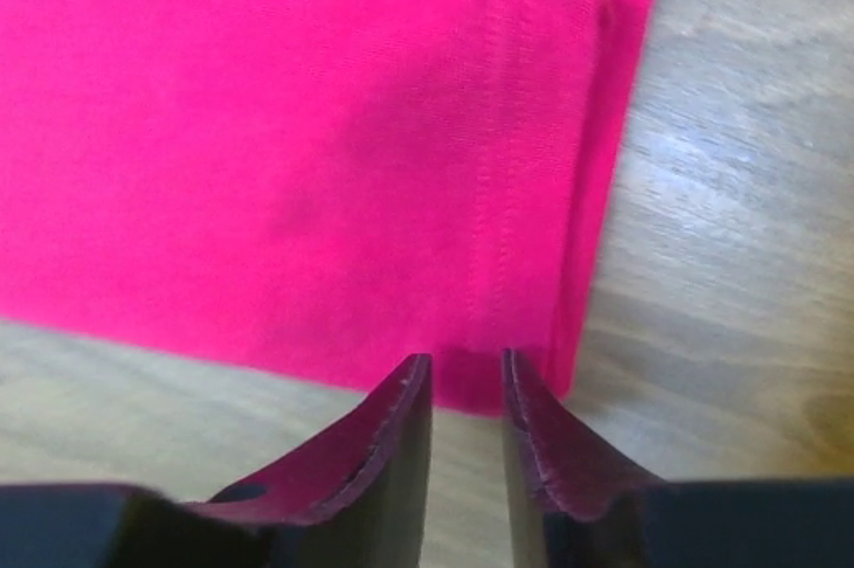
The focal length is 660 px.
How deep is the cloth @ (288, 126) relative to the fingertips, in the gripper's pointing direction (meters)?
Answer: 0.047 meters
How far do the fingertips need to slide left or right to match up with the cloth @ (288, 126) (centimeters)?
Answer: left by 4.2 centimeters
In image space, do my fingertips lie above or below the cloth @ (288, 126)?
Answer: below
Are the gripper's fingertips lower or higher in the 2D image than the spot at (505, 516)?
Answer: higher
